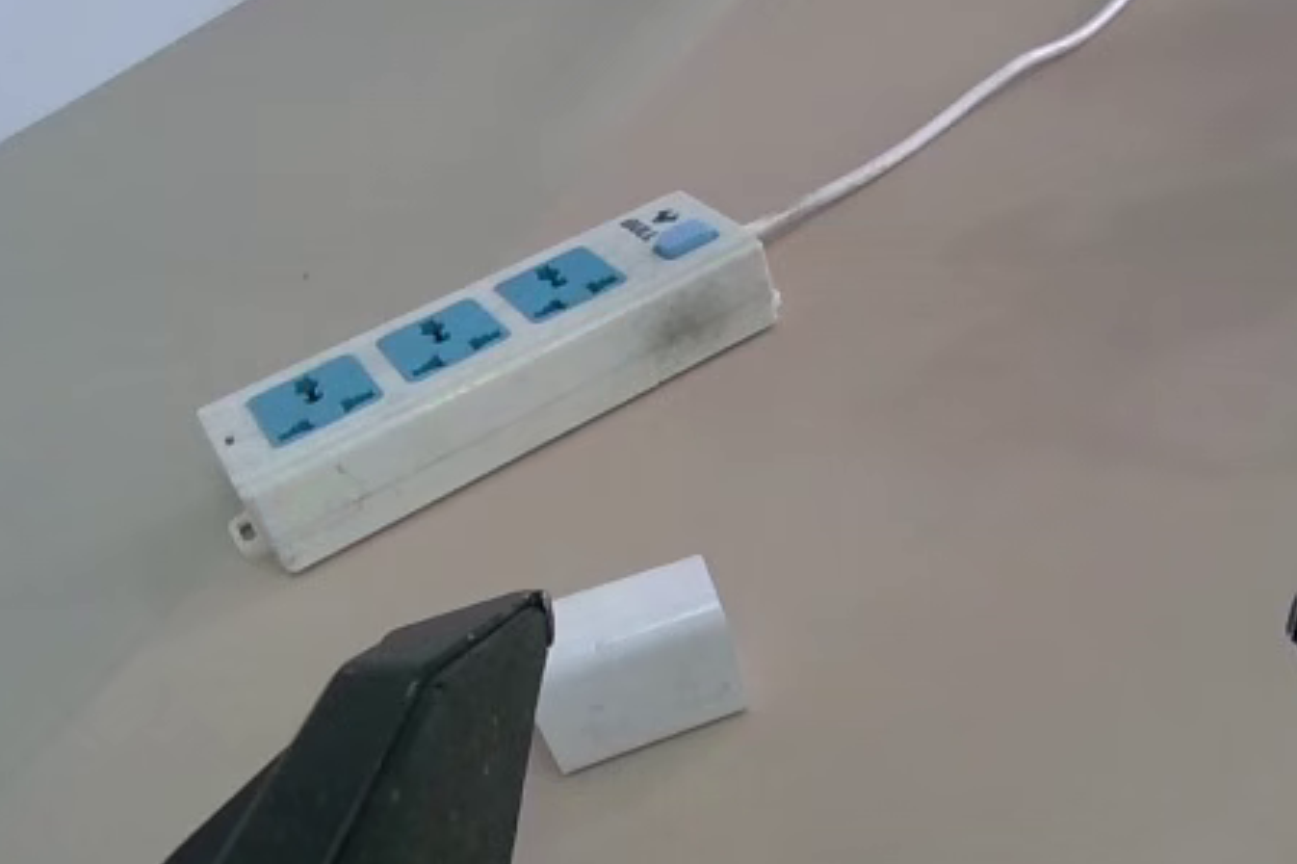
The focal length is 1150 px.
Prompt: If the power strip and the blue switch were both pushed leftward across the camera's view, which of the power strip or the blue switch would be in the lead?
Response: the power strip

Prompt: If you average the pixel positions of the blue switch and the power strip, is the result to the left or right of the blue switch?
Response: left

